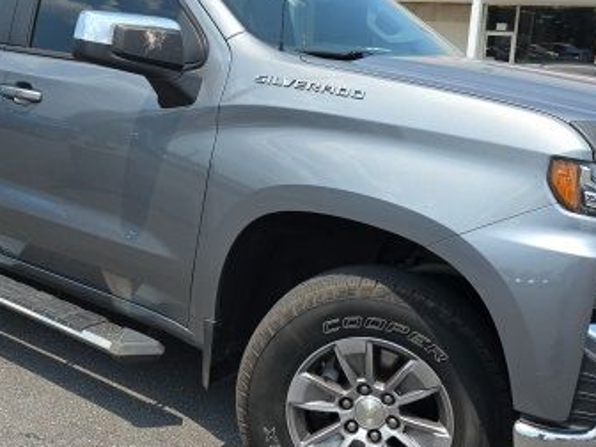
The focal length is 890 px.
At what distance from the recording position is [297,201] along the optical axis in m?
2.78

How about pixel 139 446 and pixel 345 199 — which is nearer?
pixel 345 199

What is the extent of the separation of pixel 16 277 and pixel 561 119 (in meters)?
2.67

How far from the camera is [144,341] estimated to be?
3.25 meters

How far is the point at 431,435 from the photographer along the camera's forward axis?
2.68m

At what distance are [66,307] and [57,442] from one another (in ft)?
1.78

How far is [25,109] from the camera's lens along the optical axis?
358cm

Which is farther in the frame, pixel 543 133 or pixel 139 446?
pixel 139 446

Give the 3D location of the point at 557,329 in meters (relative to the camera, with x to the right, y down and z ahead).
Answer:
(0.68, 0.28, 2.34)

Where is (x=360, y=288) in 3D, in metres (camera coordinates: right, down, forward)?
(0.19, 0.20, 2.72)

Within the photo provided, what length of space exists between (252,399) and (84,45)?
1317 mm

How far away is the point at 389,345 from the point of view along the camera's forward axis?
2.67 metres

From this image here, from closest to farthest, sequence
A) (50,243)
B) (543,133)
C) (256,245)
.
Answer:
(543,133)
(256,245)
(50,243)

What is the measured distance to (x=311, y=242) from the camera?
3.15 metres

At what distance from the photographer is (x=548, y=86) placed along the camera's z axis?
2910 mm

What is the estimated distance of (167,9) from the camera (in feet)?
10.8

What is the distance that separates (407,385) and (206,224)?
0.87 m

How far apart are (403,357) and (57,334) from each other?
2346 millimetres

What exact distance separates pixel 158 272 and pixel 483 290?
128 cm

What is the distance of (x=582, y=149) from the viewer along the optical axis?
7.63 ft

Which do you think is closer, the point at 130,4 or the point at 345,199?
the point at 345,199

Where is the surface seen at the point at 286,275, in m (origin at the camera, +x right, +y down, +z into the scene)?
(-0.04, 0.20, 3.31)

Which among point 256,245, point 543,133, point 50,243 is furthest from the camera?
point 50,243
